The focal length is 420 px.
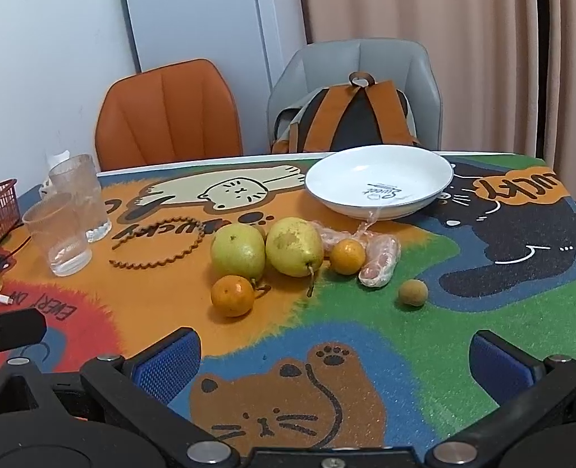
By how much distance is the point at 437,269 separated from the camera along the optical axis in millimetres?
433

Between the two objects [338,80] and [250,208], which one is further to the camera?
[338,80]

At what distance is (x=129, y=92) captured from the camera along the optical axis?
1277mm

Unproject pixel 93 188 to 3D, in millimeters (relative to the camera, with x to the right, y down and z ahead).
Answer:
(-304, -70, 600)

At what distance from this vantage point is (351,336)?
37.4cm

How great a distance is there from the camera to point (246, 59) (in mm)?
1292

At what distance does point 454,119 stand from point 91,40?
1459 millimetres

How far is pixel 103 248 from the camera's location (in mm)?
599

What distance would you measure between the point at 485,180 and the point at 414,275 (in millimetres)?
256

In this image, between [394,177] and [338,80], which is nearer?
[394,177]

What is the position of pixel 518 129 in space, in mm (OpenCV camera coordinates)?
(992, -457, 1583)

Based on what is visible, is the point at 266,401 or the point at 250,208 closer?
the point at 266,401

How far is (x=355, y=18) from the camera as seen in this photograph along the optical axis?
1564 millimetres

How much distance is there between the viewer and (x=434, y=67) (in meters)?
1.556

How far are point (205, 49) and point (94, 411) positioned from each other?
1.402m

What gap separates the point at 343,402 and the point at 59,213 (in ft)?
1.428

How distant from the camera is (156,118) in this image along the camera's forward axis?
4.291 ft

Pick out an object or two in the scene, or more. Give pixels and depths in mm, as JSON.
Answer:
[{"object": "orange", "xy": [233, 294], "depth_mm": 407}, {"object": "plastic-wrapped fruit", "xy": [379, 268], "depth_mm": 420}, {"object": "small brown fruit", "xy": [412, 293], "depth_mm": 382}, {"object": "empty white plate", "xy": [378, 184], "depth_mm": 609}]
